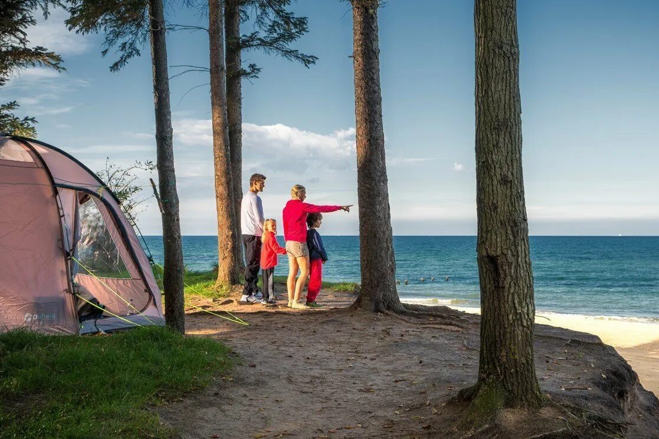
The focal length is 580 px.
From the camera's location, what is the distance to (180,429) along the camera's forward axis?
4.65 meters

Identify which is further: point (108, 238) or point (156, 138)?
point (108, 238)

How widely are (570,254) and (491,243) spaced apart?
69.7 m

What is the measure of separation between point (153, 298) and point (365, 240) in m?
3.26

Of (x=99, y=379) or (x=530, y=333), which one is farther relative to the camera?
(x=99, y=379)

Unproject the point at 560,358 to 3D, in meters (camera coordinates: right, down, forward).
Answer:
(2.70, 1.63, 6.59)

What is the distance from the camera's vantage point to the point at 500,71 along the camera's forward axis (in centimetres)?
441

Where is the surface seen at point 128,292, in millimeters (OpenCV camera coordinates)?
(-2847, 1044, 8572)

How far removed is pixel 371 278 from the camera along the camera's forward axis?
29.9 ft

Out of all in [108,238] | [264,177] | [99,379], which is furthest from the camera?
[264,177]

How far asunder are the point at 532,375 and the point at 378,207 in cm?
485

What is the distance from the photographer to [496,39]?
440 centimetres

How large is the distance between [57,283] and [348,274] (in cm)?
3501

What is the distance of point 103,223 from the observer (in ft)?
28.0

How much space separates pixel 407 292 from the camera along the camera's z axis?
1167 inches

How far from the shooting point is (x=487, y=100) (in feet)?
14.6

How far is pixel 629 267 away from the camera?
47839 mm

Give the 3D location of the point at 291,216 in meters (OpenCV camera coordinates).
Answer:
(-0.60, -0.05, 9.38)

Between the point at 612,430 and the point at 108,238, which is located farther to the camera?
the point at 108,238

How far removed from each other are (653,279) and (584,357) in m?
36.8

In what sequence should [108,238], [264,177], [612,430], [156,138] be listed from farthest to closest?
[264,177] → [108,238] → [156,138] → [612,430]

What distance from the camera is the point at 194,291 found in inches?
489

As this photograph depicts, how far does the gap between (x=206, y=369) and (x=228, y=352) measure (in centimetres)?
77
